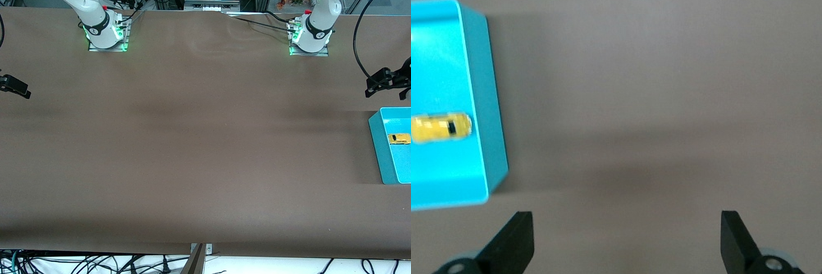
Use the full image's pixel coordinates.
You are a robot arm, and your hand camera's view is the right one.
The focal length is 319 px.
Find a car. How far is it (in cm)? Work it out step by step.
Pixel: (438, 128)
Edges: (439, 114), (441, 139)
Span in pixels = sqrt((441 - 439)**2 + (139 - 114)**2) = 25 px
True span ~ 4.4 cm
Depth = focal length * true span / span in pixels = 319 * 4.4 / 25 = 56.1 cm
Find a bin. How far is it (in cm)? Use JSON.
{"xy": [487, 102], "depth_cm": 53.4}
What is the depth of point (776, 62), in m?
0.595
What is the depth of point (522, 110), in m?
0.596
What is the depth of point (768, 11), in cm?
58.2
